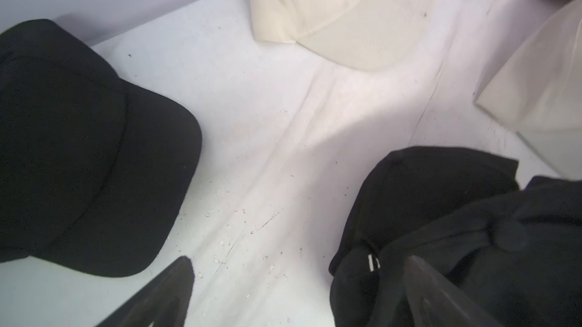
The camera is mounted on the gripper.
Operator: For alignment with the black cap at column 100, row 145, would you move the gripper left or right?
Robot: left
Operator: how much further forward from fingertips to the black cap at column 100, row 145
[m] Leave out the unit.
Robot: 0.117
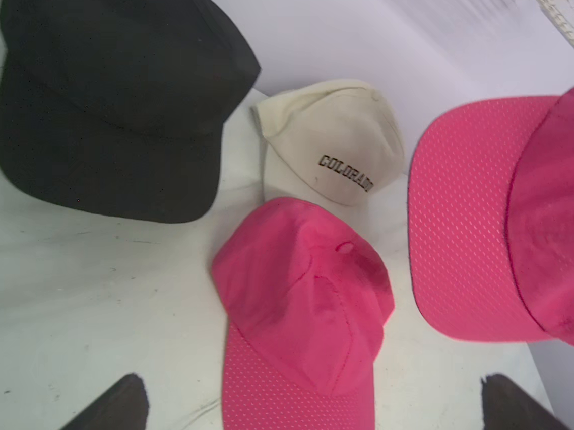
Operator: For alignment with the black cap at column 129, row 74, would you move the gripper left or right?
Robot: left
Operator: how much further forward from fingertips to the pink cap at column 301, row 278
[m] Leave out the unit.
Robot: 0.159
